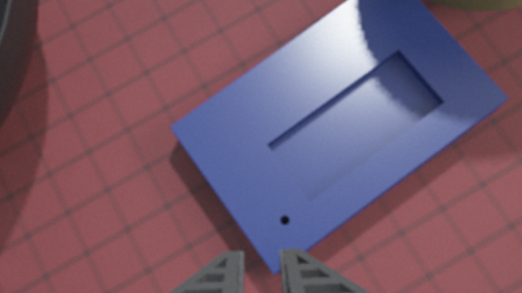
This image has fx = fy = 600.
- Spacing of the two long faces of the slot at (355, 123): 1.3in
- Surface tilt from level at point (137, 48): 0°
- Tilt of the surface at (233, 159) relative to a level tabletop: 0°
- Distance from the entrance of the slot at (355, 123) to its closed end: 0.3in
